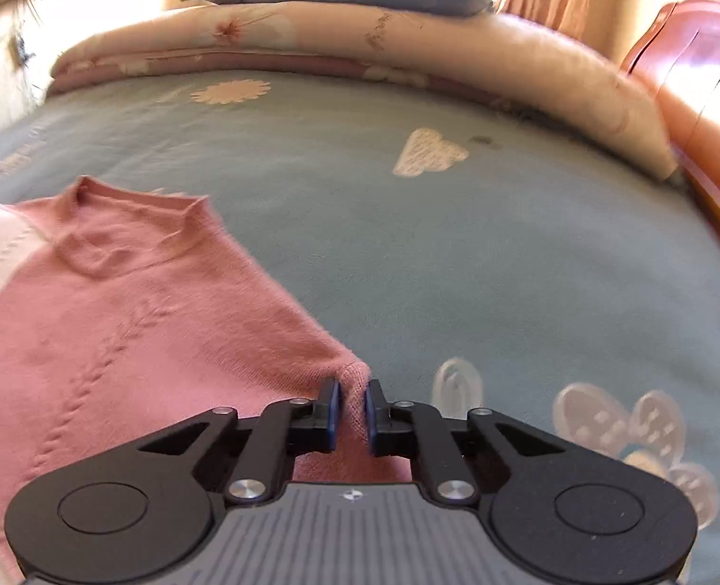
Seen from the camera, the surface at (496, 39) lies at a depth of 46.3 centimetres.
When the surface at (291, 226) and the surface at (267, 443) are compared by camera distance, the farther is the surface at (291, 226).
Behind the surface at (427, 399), at a greater camera distance, sits the surface at (178, 229), by 5.9 centimetres.
The distance of the surface at (291, 226) from the surface at (267, 443) is about 20.2 centimetres.
The surface at (516, 122) has a depth from the camera of 50.1 centimetres.
The estimated depth of the surface at (425, 165) from the camera is 33.7 centimetres.
